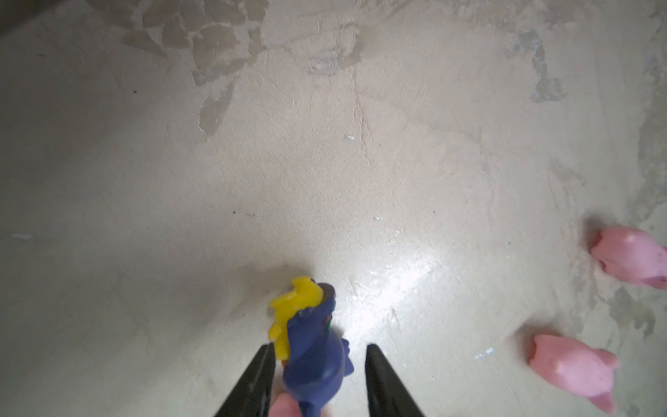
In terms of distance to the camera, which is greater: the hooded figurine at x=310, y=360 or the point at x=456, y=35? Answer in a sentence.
The more distant is the point at x=456, y=35.
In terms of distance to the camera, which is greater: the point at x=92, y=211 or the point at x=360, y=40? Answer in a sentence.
The more distant is the point at x=360, y=40.
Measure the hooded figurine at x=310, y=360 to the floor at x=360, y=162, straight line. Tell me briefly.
About 108 mm apart.
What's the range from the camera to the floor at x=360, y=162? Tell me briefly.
Close to 155 mm.
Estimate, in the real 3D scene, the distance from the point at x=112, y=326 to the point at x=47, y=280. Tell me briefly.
Estimated: 40 mm.
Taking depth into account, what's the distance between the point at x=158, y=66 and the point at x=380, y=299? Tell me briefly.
Roughly 192 mm in a straight line.
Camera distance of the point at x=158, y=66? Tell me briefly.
Looks like 138 mm.
